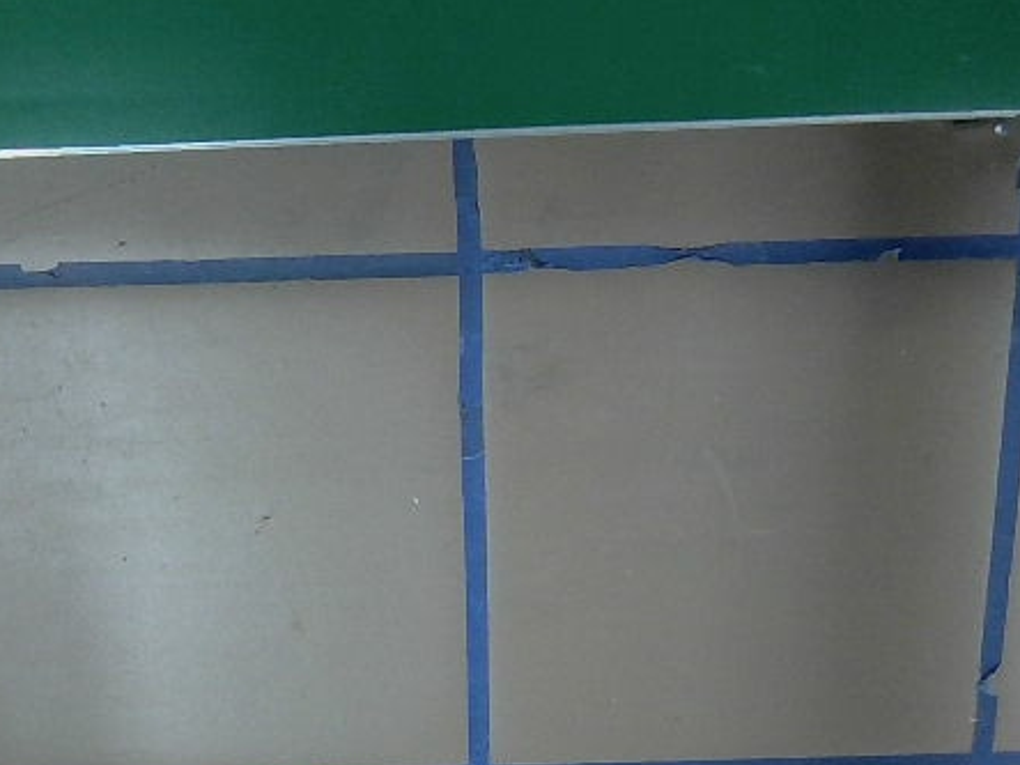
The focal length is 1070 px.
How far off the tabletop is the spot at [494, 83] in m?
0.073
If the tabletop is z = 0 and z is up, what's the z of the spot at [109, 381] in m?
0.000
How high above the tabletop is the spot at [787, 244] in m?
0.000
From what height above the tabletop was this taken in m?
0.459
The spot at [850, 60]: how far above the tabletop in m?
0.073
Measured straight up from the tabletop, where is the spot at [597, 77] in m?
0.073
